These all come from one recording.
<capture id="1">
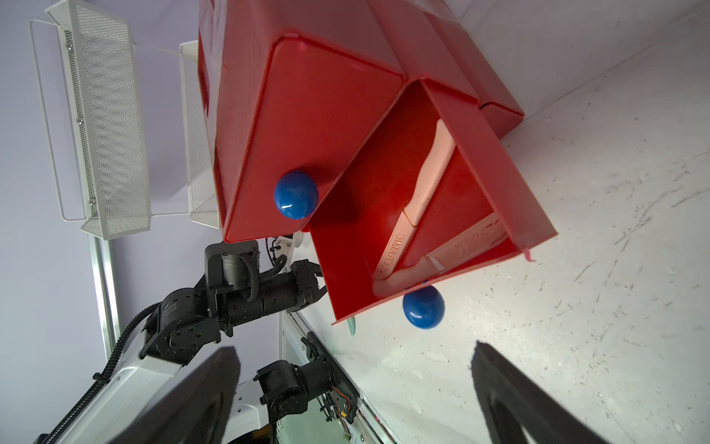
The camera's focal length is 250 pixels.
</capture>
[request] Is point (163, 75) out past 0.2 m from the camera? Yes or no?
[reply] yes
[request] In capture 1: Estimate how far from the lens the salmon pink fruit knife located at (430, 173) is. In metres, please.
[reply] about 0.199 m
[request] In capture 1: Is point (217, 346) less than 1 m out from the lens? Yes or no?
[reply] yes
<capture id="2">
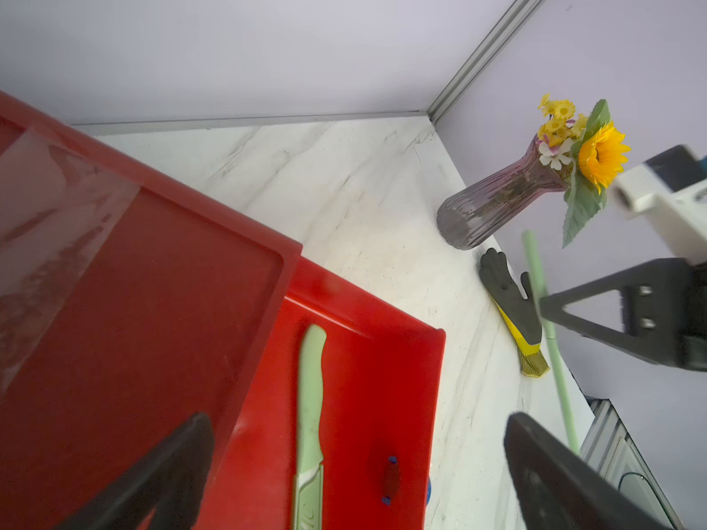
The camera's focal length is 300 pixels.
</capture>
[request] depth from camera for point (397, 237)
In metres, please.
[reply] about 0.513 m
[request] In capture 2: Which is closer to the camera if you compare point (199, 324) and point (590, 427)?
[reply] point (199, 324)
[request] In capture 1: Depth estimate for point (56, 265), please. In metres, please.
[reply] about 0.490 m
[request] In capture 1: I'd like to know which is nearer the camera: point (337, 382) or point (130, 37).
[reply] point (130, 37)
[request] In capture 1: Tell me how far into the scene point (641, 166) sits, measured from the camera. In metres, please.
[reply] about 0.168 m
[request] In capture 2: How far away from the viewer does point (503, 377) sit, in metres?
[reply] about 0.512 m
